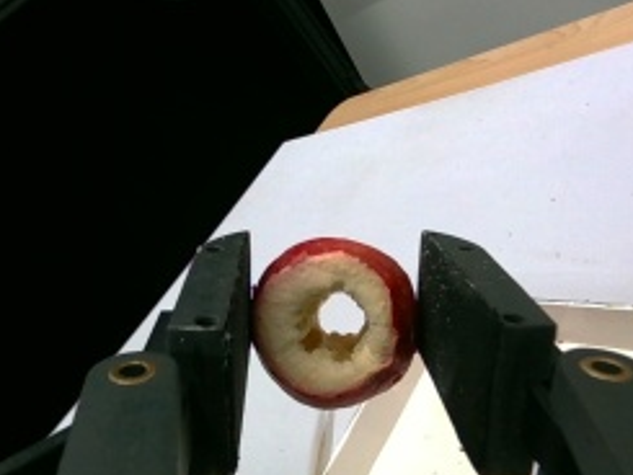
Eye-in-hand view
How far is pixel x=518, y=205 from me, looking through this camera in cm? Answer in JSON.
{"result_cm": 31.3}
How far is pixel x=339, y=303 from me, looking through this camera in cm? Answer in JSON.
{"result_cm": 35.0}
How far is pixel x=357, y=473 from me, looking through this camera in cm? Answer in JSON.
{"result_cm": 24.2}
